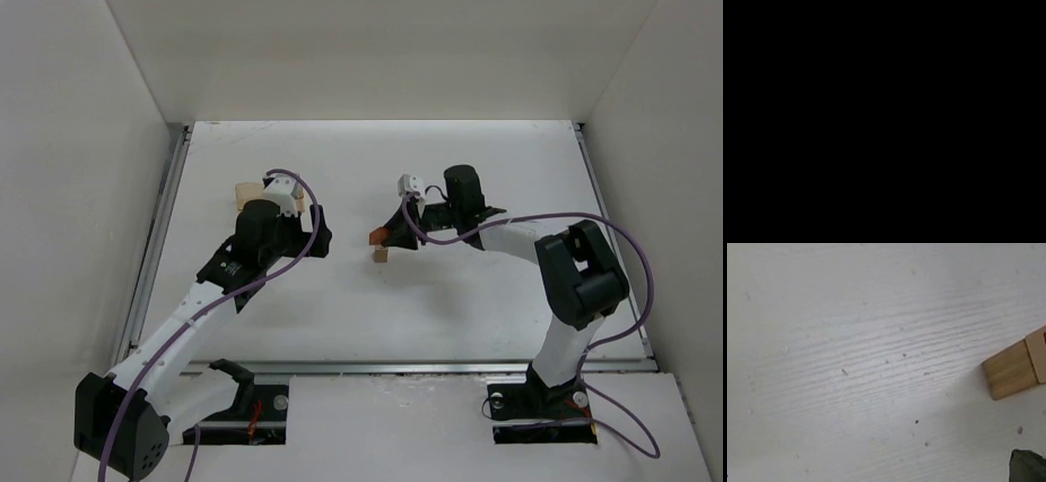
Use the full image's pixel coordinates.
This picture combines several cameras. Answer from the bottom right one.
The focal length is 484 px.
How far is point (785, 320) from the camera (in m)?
0.319
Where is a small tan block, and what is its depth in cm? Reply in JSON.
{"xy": [1010, 369], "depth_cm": 30.9}
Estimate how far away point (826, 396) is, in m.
0.317
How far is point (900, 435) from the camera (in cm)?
32.4
